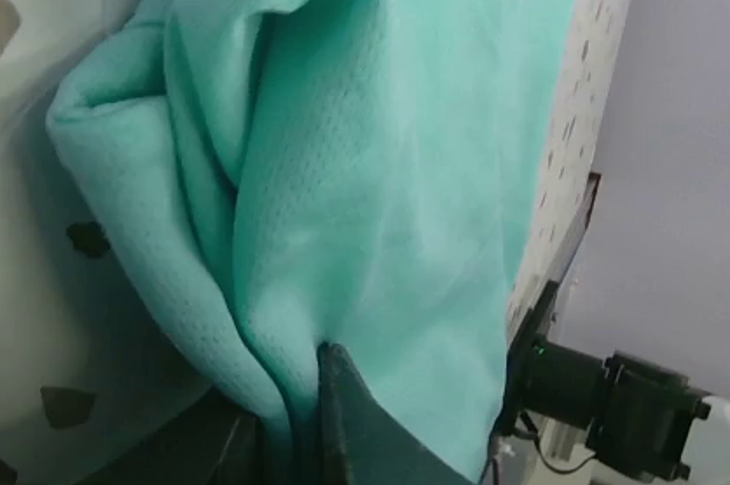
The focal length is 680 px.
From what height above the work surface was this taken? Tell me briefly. It's 7.3 cm up.
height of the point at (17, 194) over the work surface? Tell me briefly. It's 0.0 cm up.
